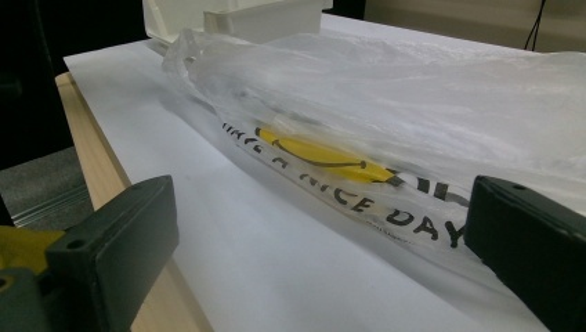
* **the spot at pixel 224,40 range from camera:** 33.5 centimetres.
* **distance camera to the spot at pixel 380,191:** 16.6 centimetres.
* **estimated depth of the spot at pixel 494,187:** 8.1 centimetres.
